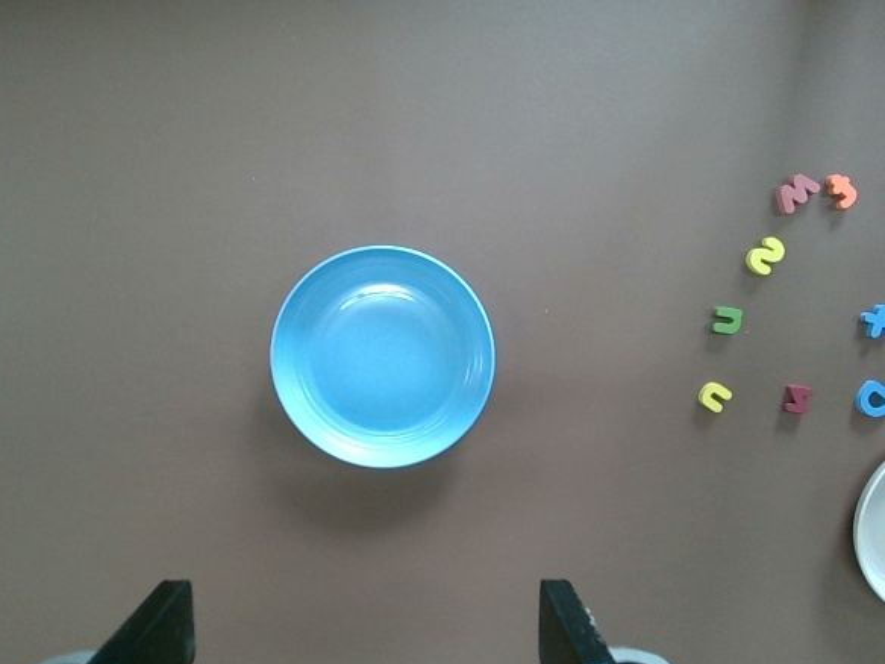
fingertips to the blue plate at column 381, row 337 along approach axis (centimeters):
37.7
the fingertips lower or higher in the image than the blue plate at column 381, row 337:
lower
